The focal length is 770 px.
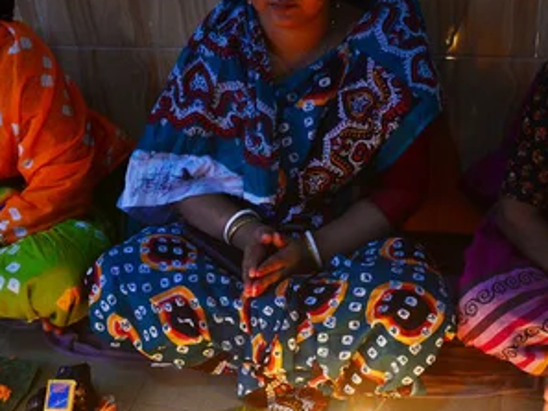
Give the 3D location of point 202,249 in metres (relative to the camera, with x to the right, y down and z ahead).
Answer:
(-0.25, 0.16, 2.76)

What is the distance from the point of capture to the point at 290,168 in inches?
104

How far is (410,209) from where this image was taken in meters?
2.66

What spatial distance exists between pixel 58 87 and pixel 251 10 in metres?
0.81

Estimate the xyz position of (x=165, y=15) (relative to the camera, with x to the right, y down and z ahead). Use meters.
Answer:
(-0.44, -0.78, 3.30)

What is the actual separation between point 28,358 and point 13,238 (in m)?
0.45

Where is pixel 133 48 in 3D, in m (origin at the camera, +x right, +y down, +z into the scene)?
(-0.60, -0.67, 3.43)

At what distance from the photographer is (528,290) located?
2.38 m

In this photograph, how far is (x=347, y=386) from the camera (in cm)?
249

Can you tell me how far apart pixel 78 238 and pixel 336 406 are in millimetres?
1162

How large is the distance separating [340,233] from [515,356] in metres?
0.70

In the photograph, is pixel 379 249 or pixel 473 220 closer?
pixel 379 249

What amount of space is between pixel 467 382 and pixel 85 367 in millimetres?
1277

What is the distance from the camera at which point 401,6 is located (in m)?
2.55

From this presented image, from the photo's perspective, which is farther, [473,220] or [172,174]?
[473,220]

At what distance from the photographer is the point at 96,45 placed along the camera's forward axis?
348 cm

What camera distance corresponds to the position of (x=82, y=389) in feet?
8.21

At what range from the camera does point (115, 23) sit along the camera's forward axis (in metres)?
3.40

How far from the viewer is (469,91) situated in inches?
121

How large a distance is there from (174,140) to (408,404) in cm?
121
